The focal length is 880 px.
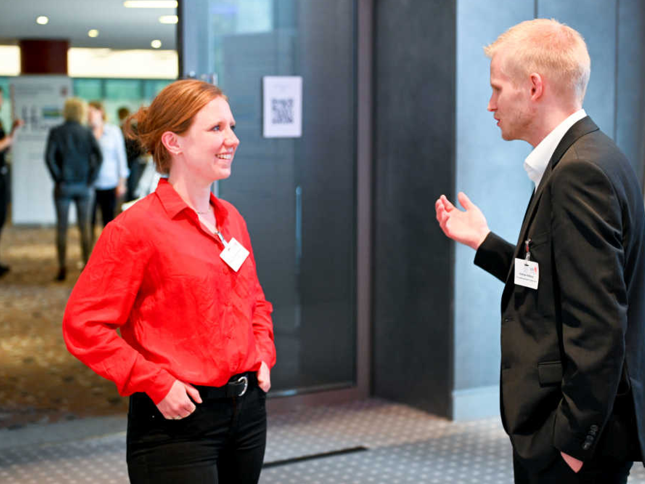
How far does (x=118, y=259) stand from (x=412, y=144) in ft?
9.78

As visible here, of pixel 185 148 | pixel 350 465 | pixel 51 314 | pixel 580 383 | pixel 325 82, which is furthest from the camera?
pixel 51 314

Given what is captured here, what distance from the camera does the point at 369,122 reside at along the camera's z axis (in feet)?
16.2

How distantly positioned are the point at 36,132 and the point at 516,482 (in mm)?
12825

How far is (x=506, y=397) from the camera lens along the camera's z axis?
1.84 metres

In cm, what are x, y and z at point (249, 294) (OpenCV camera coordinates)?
(-18, 13, 213)

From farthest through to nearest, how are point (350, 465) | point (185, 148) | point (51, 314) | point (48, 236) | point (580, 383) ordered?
point (48, 236)
point (51, 314)
point (350, 465)
point (185, 148)
point (580, 383)

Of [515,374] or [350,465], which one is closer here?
[515,374]

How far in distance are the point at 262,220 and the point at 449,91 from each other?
3.89 feet

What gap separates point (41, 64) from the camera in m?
14.7

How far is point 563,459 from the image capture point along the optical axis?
5.93 feet

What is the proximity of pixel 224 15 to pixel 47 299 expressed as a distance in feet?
14.8

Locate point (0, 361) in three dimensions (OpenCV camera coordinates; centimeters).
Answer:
(-213, 79, 581)

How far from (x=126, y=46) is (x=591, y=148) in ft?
49.0

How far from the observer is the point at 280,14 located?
15.1 ft

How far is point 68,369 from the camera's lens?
5.71 metres

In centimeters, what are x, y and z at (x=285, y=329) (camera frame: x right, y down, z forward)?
(-20, 48, 481)

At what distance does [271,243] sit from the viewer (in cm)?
472

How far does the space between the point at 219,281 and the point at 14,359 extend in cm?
433

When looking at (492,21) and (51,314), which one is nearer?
(492,21)

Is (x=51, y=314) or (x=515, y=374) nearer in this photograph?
(x=515, y=374)

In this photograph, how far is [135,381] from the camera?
1896mm

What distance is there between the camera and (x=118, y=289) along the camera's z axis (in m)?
1.94
